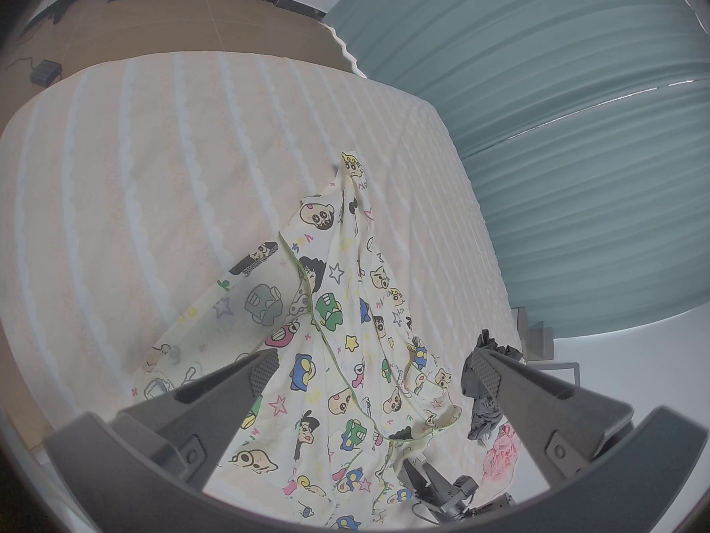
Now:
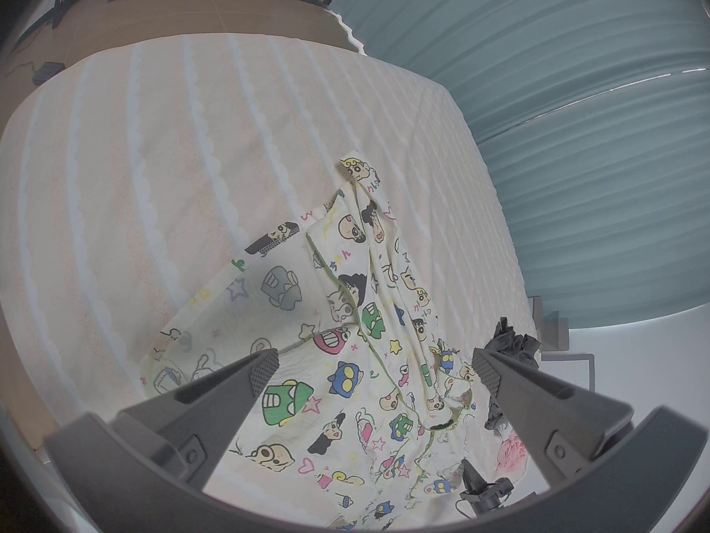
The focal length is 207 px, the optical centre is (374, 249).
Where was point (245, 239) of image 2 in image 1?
[229, 261]
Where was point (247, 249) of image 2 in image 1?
[231, 270]
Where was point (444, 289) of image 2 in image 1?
[422, 305]
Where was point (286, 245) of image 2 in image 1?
[266, 264]
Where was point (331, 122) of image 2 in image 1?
[315, 144]
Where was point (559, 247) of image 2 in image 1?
[542, 259]
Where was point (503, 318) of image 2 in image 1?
[485, 330]
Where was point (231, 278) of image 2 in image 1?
[217, 297]
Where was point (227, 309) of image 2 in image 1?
[212, 325]
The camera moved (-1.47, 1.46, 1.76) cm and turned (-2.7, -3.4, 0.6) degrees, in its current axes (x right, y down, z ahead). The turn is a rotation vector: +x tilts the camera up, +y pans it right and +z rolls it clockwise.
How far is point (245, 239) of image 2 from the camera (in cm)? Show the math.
In image 1: (229, 261)
Lens distortion: too large to triangulate
Depth by eye ≈ 19.1 cm
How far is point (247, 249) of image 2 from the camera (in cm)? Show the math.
In image 1: (231, 270)
Lens distortion: too large to triangulate
Depth by eye ≈ 18.9 cm
